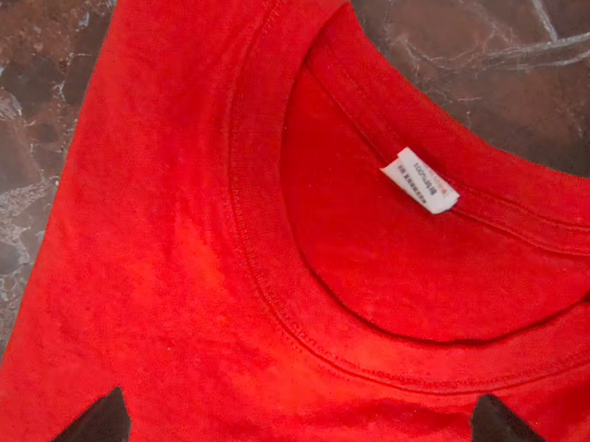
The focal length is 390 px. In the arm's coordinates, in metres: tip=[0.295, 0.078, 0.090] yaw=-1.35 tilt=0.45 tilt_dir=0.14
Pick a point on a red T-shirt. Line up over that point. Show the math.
Red T-shirt: at (305, 320)
Where the gripper would land: (287, 329)
Error right in the image: about 0.007 m
Error up in the image: about 0.004 m
Image right, in the arm's axes = (cos(yaw), sin(yaw)) = (cos(-1.35), sin(-1.35)) = (0.219, -0.976)
Image up, in the arm's axes = (-sin(yaw), cos(yaw)) = (0.976, 0.219)
Move = error right * image right + error up * image up = 0.007 * (0.219, -0.976) + 0.004 * (0.976, 0.219) = (0.005, -0.006) m
New position = tip + move = (0.295, 0.078) + (0.005, -0.006) = (0.300, 0.072) m
Distance to move = sqrt(0.005^2 + (-0.006)^2) = 0.008 m
Already lined up (within 0.02 m)? 0.008 < 0.02, so yes
